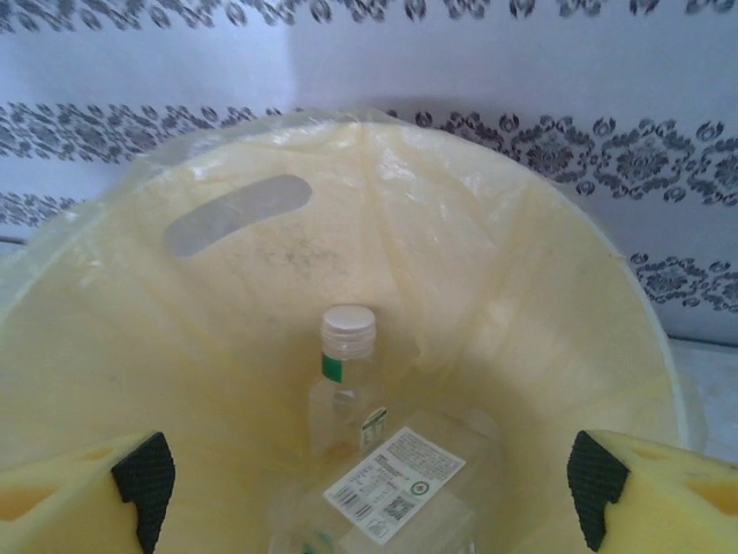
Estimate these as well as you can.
<question>How far do you reckon the labelled bottle at x=394, y=483 is from the spot at pixel x=367, y=455 (mm)?</question>
<answer>39</answer>
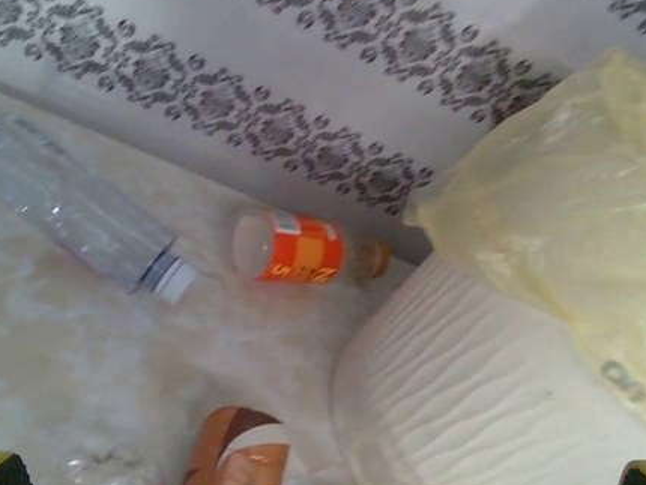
<question>How far do you reckon the spot at pixel x=147, y=311 is from the spot at pixel x=247, y=413 (mm)?</question>
<answer>128</answer>
